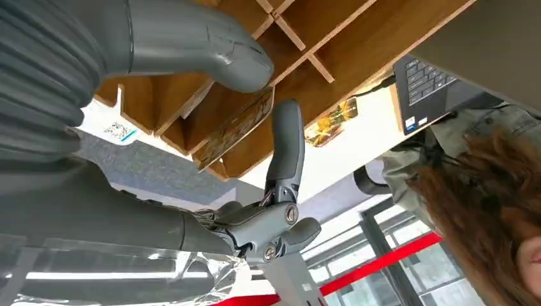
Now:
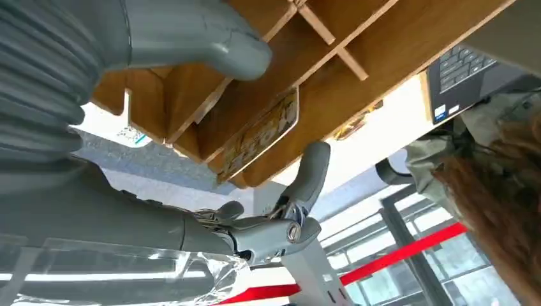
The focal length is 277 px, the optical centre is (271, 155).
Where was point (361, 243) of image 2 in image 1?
[342, 256]
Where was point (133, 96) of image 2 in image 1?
[125, 91]
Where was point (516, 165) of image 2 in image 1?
[481, 176]
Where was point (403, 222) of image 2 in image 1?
[382, 234]
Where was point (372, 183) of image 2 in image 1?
[352, 195]
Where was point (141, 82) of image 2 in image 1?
[133, 79]
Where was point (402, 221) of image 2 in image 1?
[382, 233]
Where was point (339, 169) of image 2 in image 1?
[318, 176]
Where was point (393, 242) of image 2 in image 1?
[373, 255]
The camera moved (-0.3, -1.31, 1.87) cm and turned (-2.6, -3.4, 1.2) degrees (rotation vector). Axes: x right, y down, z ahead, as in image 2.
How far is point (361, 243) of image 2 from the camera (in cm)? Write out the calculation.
Match in image 1: (342, 256)
Lens distortion: small
Corrected for the turn = (342, 256) rotated by (2.6, 3.4, -1.2) degrees = (361, 242)
Disparity in y = 242 − 243 = -1 px, too small to triangulate
Depth ≈ 356.3 cm
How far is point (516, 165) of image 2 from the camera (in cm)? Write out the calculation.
Match in image 1: (481, 176)
Lens distortion: small
Corrected for the turn = (481, 176) rotated by (2.6, 3.4, -1.2) degrees = (508, 159)
Disparity in x = 508 − 516 = -8 px, too small to triangulate
Depth ≈ 60.1 cm
